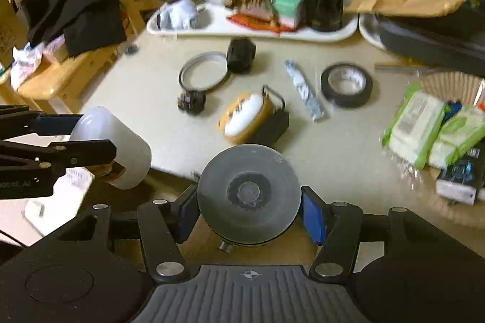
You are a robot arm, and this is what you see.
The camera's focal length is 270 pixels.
Prompt: If this photo were cut into a left photo and a right photo, which one, right or left, would the white-lidded jar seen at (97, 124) mostly be missing from?
Response: right

Prompt: If the black tape roll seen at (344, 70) got shoved toward the grey disc, would it move to the right from the camera's view?
Response: no

Prompt: Flicking between left and right images of a stereo camera here, which would appear to jump more: the white-lidded jar or the black tape roll?
Response: the white-lidded jar

Prompt: In a left-right flipped copy of this picture, which side would the grey disc be on relative to the black tape roll, right or left?
Response: right

Prompt: If a robot cleared objects in order of distance from the camera, farthest first, would the grey disc be cleared before the black tape roll?
Response: no

Prompt: If the left and right halves of the photo were swapped, would the white-lidded jar end up in the left half?
Response: no

